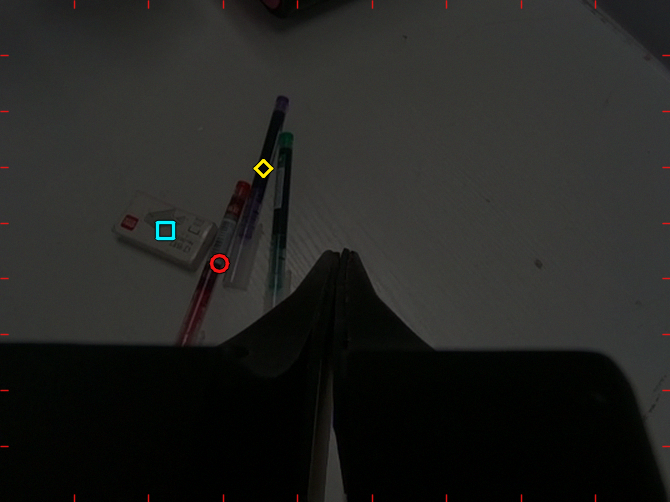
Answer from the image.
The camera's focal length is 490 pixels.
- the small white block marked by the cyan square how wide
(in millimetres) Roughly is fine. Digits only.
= 31
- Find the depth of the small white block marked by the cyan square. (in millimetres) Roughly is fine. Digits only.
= 297
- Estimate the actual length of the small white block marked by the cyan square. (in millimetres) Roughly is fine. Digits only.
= 55
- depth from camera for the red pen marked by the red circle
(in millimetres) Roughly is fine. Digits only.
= 302
